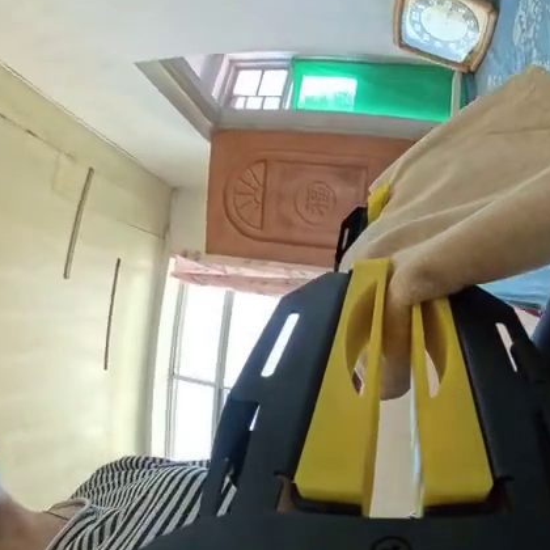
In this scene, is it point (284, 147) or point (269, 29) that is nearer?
point (269, 29)

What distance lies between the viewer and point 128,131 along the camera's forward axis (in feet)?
11.601

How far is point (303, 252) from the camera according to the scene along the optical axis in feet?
11.577

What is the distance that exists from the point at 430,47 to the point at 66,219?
138.73 inches

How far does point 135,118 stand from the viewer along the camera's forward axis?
129.27 inches

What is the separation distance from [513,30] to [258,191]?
268.9 cm

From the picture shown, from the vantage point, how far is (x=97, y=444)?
3.997 metres

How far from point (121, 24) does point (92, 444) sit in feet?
13.383

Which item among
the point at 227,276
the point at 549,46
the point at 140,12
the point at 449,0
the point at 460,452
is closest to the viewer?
the point at 460,452

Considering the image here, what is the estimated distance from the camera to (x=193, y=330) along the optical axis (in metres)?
5.074

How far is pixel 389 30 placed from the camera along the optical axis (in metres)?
1.695

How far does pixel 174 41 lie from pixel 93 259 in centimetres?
255.7

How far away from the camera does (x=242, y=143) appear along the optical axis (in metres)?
3.486

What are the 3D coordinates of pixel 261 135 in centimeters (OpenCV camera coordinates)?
(-17.8, -131.5, 344.8)

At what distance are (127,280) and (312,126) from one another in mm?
2789

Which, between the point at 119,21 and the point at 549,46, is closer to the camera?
the point at 549,46

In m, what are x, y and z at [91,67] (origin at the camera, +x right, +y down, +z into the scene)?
(-1.505, -1.518, 2.490)

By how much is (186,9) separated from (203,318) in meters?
3.815

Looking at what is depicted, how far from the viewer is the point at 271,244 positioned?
11.790ft

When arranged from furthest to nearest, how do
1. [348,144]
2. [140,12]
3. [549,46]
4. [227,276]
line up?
[227,276] > [348,144] > [140,12] > [549,46]

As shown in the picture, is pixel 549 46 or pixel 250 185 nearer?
pixel 549 46

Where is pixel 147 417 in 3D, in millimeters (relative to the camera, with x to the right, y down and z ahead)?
(-1824, 1866, 4833)

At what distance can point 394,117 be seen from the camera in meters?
3.177
